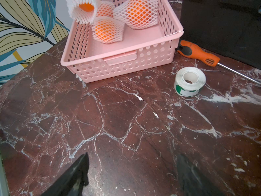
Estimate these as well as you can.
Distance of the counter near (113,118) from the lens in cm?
From where the picture was taken, the counter near (113,118) is about 24.2 cm away.
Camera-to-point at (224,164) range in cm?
The point at (224,164) appears at a camera distance of 17.0 cm.
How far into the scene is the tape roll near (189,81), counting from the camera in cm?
The tape roll near (189,81) is at a depth of 22.5 cm.
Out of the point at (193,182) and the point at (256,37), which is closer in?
Comparing the point at (193,182) with the point at (256,37), the nearer to the camera is the point at (193,182).
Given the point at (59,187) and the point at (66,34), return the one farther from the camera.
For the point at (59,187) versus the point at (66,34), the deeper object is the point at (66,34).
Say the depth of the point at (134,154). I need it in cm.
The point at (134,154) sits 20.2 cm from the camera.
